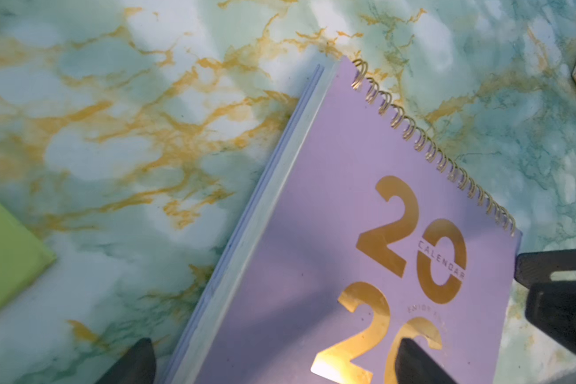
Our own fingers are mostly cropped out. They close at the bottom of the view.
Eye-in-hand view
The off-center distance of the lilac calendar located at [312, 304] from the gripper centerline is 16 millimetres right.
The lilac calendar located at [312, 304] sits 110 millimetres from the camera.
